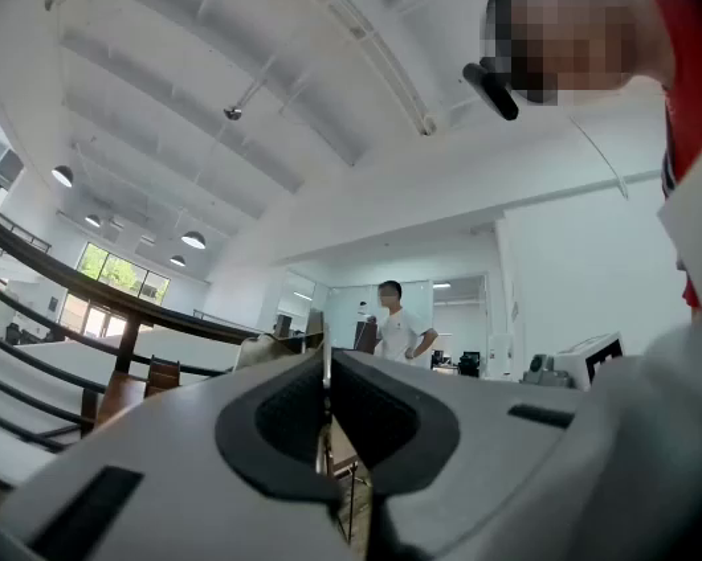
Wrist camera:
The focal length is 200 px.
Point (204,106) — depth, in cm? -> Approximately 183.9 cm
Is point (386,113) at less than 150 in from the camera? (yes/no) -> Yes
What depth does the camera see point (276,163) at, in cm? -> Approximately 313.6 cm
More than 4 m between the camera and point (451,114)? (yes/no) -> No
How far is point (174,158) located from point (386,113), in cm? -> Approximately 400.9 cm
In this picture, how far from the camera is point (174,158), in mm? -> Approximately 2592 mm
